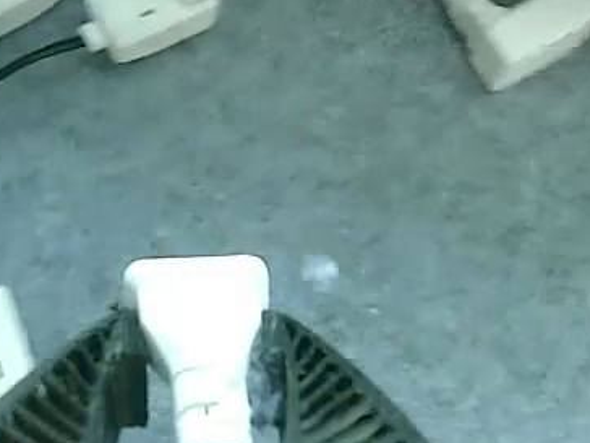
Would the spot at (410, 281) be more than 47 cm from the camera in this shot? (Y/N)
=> N
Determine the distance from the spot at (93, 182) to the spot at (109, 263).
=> 3.5 cm
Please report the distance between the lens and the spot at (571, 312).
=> 31.7 cm
